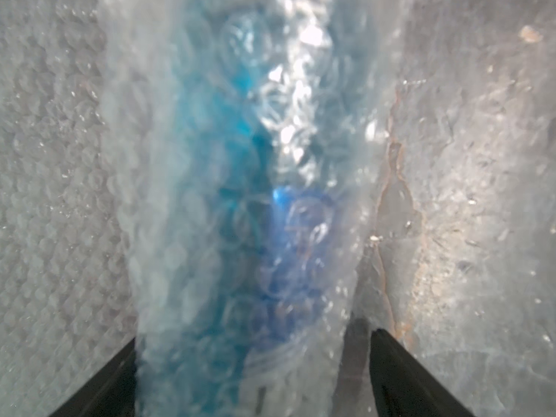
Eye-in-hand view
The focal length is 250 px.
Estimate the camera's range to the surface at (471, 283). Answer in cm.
9.6 centimeters

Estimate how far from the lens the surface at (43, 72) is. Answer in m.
0.109 meters

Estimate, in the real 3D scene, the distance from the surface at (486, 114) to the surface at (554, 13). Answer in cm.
3.2 centimeters

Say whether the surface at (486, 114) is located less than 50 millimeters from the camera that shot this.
No

